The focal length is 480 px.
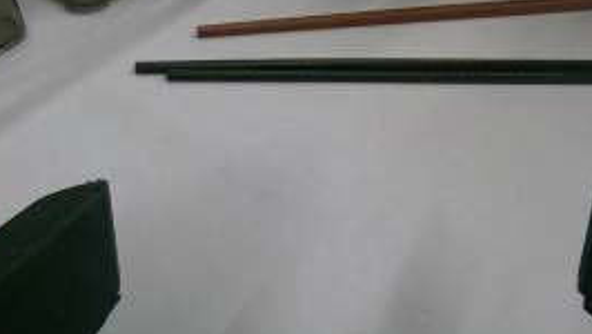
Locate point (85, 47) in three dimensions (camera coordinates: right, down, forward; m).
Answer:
(-0.087, -0.049, 0.201)

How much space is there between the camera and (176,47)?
0.209 meters

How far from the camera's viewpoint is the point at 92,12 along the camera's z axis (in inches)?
8.56

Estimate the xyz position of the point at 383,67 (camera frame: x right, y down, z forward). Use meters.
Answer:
(0.039, -0.044, 0.213)

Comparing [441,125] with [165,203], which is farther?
[441,125]

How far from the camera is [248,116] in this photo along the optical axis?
0.616 ft

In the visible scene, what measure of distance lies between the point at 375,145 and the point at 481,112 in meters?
0.056

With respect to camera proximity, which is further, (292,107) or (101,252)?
(292,107)

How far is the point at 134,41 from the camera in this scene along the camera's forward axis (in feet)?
0.683

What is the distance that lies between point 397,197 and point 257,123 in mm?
60

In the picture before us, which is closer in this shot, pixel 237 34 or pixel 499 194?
pixel 499 194

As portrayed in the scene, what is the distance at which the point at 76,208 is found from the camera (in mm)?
73

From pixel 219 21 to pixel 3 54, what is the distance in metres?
0.090

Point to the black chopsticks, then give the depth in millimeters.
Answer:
(401, 70), 214 millimeters

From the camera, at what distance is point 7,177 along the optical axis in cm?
15.8

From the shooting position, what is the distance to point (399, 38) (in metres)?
0.234

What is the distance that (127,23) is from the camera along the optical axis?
21.6 centimetres

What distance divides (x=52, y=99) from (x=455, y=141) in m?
0.156
